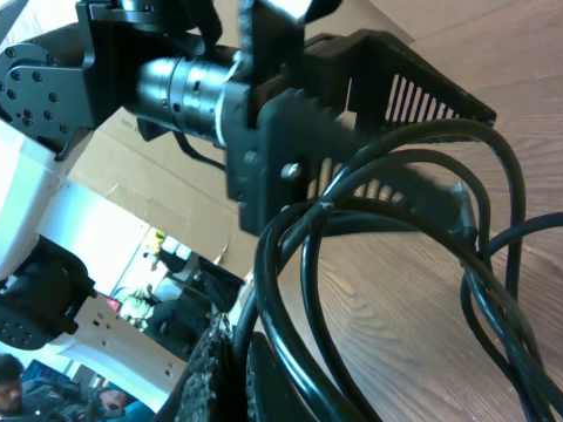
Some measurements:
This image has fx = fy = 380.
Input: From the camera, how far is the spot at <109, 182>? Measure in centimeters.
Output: approx. 94.1 cm
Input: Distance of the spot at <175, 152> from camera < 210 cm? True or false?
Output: true
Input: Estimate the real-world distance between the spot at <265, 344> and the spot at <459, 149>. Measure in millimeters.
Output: approx. 577 mm
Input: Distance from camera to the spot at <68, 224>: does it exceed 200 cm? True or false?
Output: true
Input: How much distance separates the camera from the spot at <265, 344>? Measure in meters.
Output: approx. 0.082 m
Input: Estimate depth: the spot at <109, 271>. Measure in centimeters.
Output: approx. 358.3 cm
